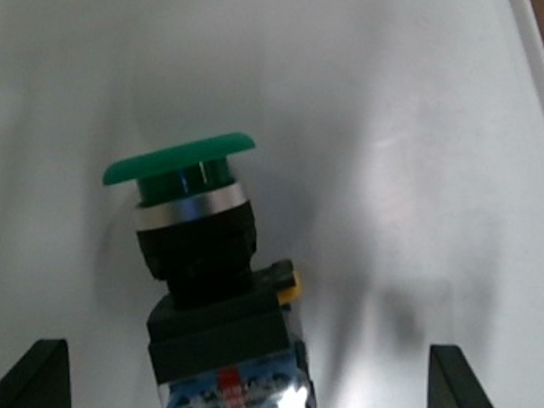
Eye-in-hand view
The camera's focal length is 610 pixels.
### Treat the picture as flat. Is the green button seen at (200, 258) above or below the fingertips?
above

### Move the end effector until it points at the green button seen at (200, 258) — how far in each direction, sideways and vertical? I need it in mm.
12 to the left; 32 up

